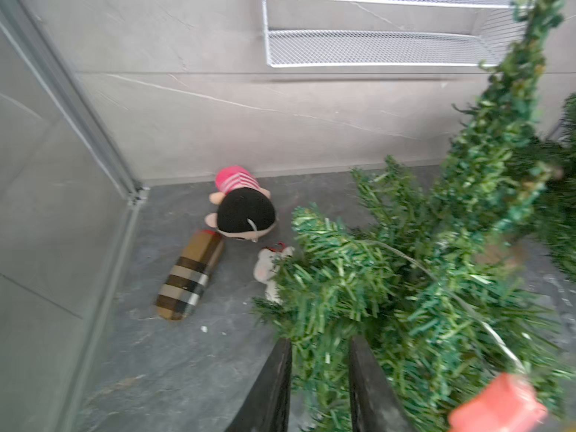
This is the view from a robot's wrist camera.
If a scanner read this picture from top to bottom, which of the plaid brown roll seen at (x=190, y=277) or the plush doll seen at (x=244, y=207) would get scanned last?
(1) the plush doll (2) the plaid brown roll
(2) the plaid brown roll
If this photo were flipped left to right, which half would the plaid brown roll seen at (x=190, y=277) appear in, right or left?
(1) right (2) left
(1) right
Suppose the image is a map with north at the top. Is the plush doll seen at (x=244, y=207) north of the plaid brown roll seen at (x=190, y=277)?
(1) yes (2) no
(1) yes
